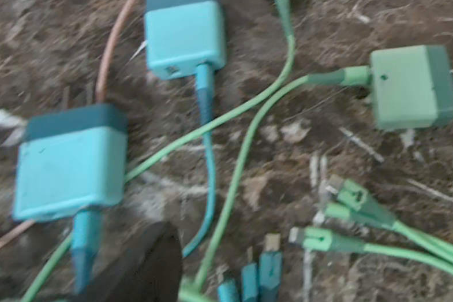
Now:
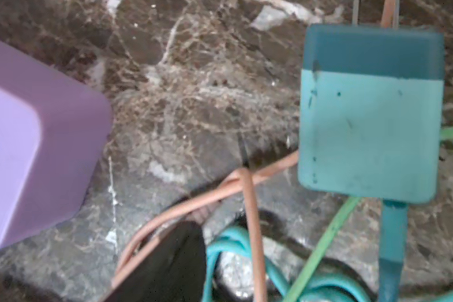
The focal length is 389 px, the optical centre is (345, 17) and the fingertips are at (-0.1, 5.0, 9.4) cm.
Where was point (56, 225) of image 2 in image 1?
out of view
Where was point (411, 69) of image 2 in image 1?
[89, 123]
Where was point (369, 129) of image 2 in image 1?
[60, 165]
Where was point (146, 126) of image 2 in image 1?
out of view
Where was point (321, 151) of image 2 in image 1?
[28, 188]
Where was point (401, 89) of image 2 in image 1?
[81, 136]
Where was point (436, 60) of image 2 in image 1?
[107, 115]
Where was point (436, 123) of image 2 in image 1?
[106, 151]
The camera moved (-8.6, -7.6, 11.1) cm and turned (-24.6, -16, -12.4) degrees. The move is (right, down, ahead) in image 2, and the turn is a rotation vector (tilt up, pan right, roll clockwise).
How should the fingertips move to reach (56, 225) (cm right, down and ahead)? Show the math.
Match in image 1: out of view, so can't triangulate
Depth ≈ 15.3 cm
Right of the camera ≈ -11.4 cm
Down from the camera ≈ 7.7 cm
Offset = (right, down, depth) - fingertips = (-11.4, 7.7, 15.3) - (-0.1, 5.0, 9.4) = (-11.3, 2.7, 5.9) cm
Between the fingers? no
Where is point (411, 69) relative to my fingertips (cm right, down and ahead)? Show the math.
Match in image 1: (89, 123)
Lens distortion: small
Without the rotation = (89, 123) rotated by (24.6, 16, 12.4) degrees = (226, -89)
Parallax in x = 226 - 411 = -185 px
Pixels from centre = 226 - 345 = -119 px
Depth = (focal length × move right - pixels from centre × move ahead) / parallax = (389 × (-8.6) - (-119) × 11.1) / (-185) = (-3345.4 - (-1320.9)) / (-185) = -2024.5 / (-185) = 10.9 cm
Right of the camera = (x - centre x) × depth / focal length = (411 - 345) × 10.9 / 389 = 1.8 cm
Down from the camera = (y - centre y) × depth / focal length = (69 - 17) × 10.9 / 389 = 1.5 cm
Offset = (right, down, depth) - fingertips = (1.8, 1.5, 10.9) - (-0.1, 5.0, 9.4) = (1.9, -3.5, 1.5) cm
Between the fingers? no
